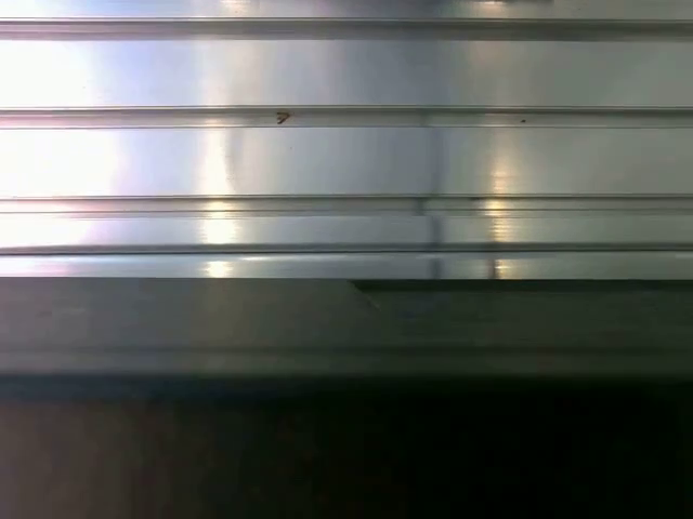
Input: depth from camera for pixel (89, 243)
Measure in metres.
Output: 0.215 m
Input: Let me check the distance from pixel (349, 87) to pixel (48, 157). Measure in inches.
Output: 5.7 in
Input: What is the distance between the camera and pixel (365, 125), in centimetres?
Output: 20.2 cm
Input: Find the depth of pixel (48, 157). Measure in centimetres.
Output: 20.0 cm
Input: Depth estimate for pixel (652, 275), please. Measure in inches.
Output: 8.5 in
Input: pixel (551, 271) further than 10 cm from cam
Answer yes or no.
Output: yes
